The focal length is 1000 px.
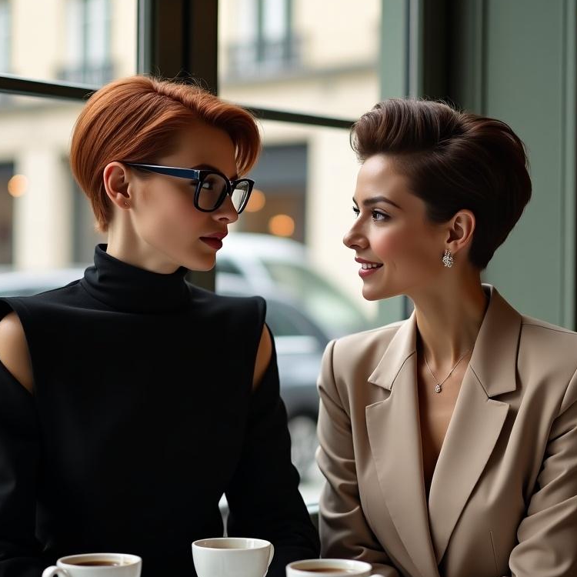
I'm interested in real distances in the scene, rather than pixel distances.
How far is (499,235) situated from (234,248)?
161 inches

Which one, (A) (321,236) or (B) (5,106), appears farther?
(A) (321,236)

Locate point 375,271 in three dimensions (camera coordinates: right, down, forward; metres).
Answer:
(0.16, -0.03, 1.88)

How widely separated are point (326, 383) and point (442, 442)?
256 millimetres

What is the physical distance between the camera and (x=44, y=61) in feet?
19.7

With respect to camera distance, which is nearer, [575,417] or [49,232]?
[575,417]

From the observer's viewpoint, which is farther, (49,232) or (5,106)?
(49,232)

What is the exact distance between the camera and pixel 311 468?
17.4 ft

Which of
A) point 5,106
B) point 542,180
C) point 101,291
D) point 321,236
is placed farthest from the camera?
point 321,236

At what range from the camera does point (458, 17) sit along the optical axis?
3.09 meters

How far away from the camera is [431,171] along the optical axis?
186 centimetres

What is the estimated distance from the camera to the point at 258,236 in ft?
24.3

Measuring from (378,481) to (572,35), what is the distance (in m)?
1.61

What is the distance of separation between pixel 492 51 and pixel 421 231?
4.44ft

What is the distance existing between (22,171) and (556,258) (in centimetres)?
498

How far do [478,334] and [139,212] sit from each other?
0.68 m

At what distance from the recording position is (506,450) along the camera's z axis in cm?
174

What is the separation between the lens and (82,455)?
158cm

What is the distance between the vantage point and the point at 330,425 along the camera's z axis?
1930 mm

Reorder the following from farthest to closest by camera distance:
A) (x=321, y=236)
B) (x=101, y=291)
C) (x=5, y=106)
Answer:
(x=321, y=236), (x=5, y=106), (x=101, y=291)

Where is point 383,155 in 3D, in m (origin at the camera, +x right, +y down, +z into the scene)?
(0.18, -0.25, 1.91)

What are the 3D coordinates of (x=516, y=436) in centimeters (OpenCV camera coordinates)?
(40, 26, 173)

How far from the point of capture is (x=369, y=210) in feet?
6.26
